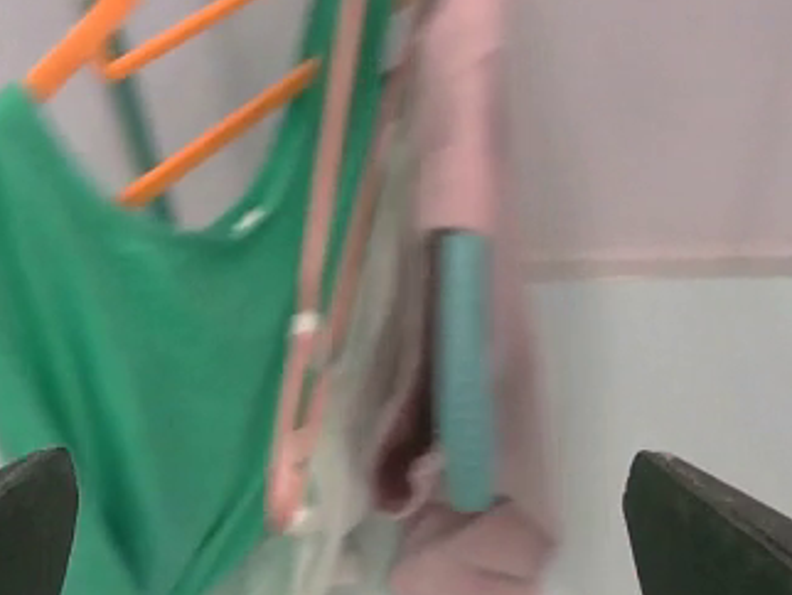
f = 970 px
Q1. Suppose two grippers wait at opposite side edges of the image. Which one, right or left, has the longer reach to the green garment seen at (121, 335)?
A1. right

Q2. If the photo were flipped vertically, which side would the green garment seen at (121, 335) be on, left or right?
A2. left

